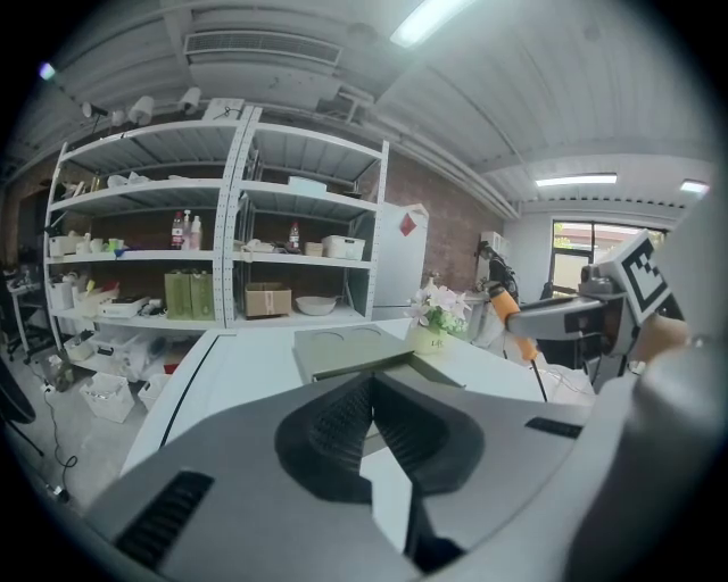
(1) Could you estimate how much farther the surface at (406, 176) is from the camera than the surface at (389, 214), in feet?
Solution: 2.3 ft
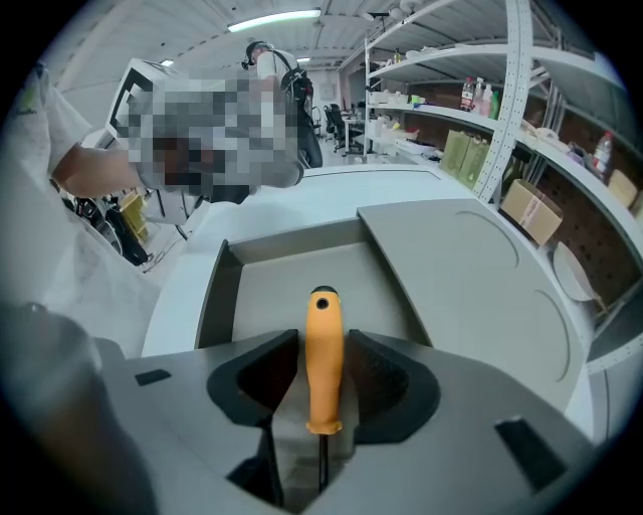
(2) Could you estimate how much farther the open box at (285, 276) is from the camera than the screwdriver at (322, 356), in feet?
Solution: 0.2 ft
